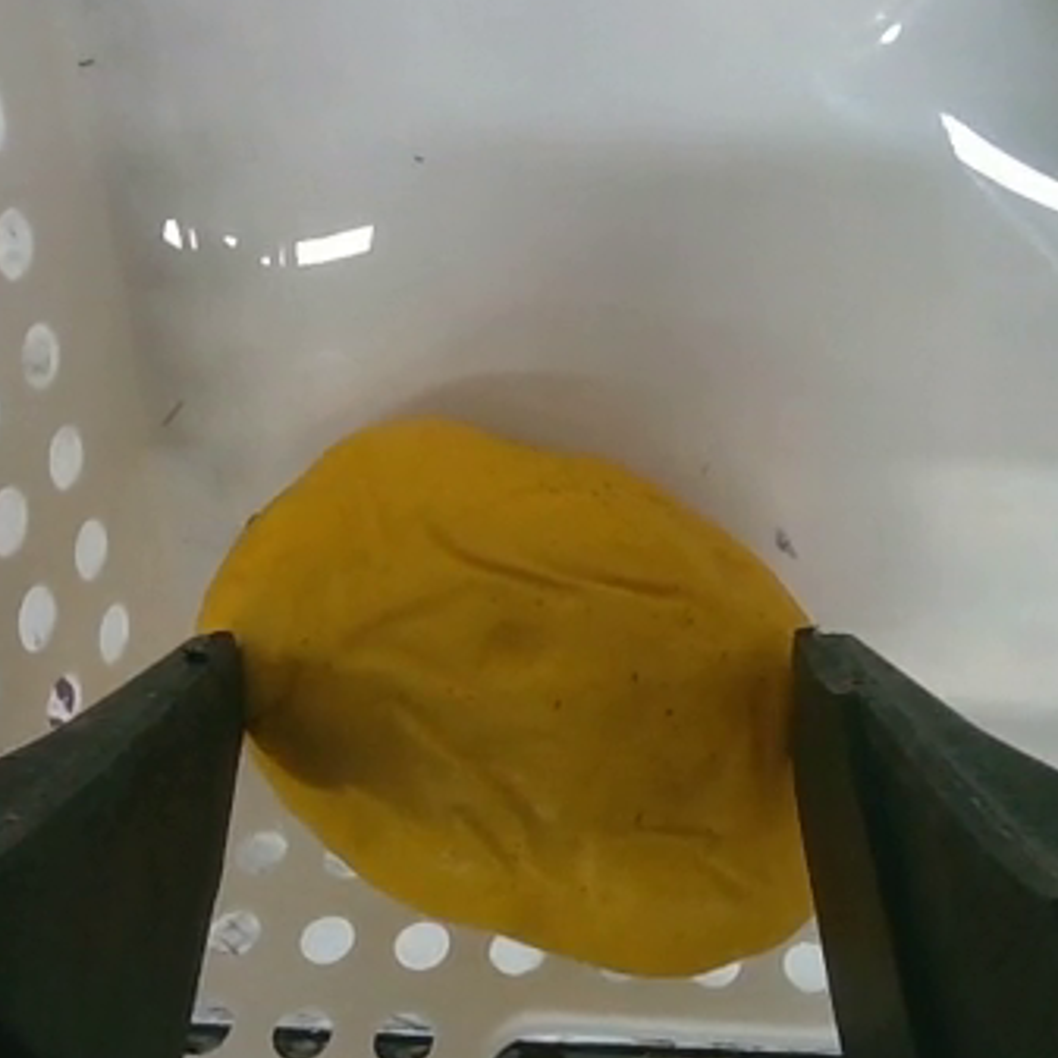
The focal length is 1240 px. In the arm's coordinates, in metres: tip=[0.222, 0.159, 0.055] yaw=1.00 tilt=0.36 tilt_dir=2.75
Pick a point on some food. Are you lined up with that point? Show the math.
Food: pixel (522, 667)
Spot straight below the gripper: (535, 666)
Gap right in the picture ≈ -0.001 m
Gap up in the picture ≈ 0.004 m
Picture right, in the arm's axes = (cos(yaw), sin(yaw)) = (cos(1.00), sin(1.00)) = (0.540, 0.841)
Picture up, in the arm's axes = (-sin(yaw), cos(yaw)) = (-0.841, 0.540)
Move = gap right × picture right + gap up × picture up = -0.001 × (0.540, 0.841) + 0.004 × (-0.841, 0.540) = (-0.004, 0.001) m
Goal = tip + move = (0.222, 0.159) + (-0.004, 0.001) = (0.218, 0.160) m
Distance to move = √((-0.004)² + 0.001²) = 0.004 m
Lined up (within 0.02 m)? 0.004 < 0.02, so yes
